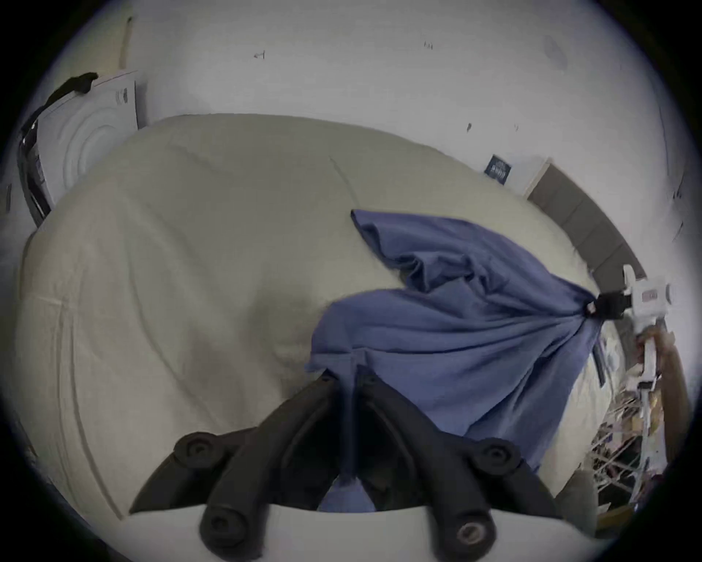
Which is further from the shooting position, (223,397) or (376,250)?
(376,250)

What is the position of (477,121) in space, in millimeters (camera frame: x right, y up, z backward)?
(604, 770, -674)

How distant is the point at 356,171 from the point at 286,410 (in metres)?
0.363

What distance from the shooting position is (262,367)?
0.124 metres

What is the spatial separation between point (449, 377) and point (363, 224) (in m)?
0.180

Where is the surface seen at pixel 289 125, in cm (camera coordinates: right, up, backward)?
(-18.4, 46.5, -48.4)

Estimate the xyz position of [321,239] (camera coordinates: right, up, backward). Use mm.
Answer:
(-30, 44, -207)

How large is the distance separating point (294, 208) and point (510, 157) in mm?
1274

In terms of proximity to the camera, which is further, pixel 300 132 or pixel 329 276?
pixel 300 132

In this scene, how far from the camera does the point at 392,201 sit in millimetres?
299

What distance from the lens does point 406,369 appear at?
0.150m

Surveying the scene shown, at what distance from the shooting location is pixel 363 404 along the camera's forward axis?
0.267 feet

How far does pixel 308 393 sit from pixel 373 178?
0.346 metres

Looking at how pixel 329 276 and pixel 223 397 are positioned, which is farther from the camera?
pixel 329 276

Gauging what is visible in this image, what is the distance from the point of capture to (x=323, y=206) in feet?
0.797

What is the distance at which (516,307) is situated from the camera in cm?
22.4

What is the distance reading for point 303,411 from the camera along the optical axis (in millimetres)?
69

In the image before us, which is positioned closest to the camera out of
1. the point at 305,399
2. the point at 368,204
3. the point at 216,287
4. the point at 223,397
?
the point at 305,399

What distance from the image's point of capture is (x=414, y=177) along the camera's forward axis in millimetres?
401

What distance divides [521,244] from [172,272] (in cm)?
62.7

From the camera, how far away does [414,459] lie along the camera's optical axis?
4.5 centimetres

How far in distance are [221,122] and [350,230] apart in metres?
0.622

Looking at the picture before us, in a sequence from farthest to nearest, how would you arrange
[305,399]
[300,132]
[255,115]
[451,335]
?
[255,115] > [300,132] > [451,335] > [305,399]
